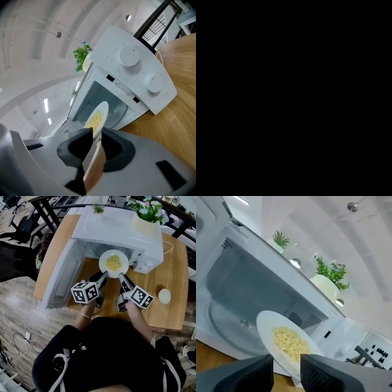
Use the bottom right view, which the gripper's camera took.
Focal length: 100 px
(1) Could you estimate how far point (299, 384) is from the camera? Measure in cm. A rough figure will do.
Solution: 23 centimetres
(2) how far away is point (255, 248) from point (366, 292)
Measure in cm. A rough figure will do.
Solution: 560 centimetres
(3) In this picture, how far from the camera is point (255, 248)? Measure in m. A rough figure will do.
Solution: 0.16 metres
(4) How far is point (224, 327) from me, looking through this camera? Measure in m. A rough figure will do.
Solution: 0.21 metres
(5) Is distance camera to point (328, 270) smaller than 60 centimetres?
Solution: yes
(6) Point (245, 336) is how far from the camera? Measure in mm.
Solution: 244 millimetres
